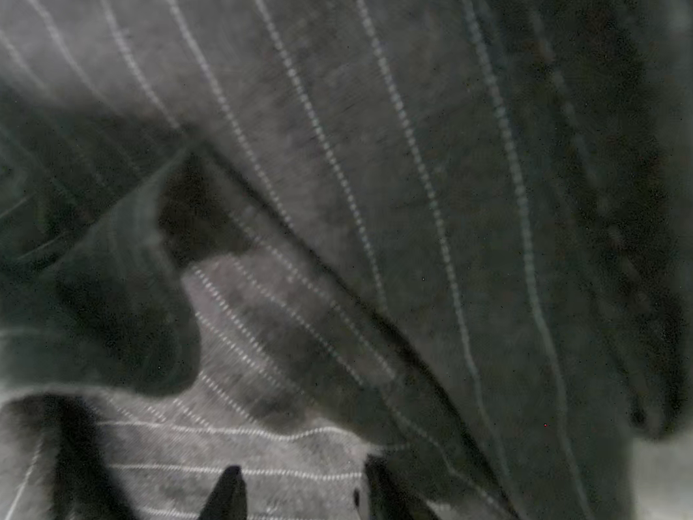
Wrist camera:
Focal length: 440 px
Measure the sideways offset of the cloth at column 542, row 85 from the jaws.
0.031 m to the right

